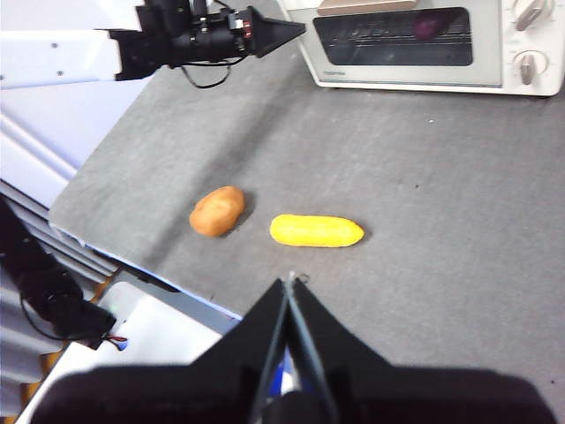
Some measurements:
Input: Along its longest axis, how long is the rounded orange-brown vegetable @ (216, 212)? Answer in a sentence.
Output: Lengthwise, the rounded orange-brown vegetable @ (216, 212) comes in at around 0.092m.
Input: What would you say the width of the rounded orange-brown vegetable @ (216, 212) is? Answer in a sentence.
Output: The true width of the rounded orange-brown vegetable @ (216, 212) is 0.062m.
